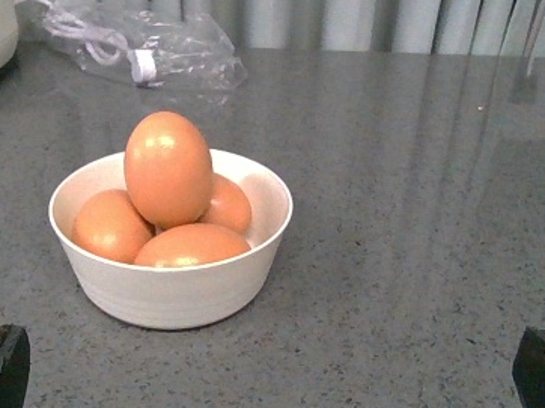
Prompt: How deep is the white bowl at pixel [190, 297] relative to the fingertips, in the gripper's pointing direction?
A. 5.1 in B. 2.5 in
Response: A

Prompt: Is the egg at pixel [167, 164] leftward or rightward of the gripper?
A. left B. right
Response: A

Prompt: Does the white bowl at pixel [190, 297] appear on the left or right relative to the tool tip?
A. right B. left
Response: B

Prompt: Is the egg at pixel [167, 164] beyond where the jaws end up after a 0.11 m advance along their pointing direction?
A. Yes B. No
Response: A

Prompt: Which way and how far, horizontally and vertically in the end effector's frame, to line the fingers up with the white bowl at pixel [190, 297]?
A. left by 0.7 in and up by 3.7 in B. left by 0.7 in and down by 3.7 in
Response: B

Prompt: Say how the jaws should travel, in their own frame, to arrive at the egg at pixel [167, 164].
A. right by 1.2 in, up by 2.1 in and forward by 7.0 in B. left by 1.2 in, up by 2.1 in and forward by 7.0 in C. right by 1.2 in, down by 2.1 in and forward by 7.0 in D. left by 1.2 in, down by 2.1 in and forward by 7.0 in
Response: D

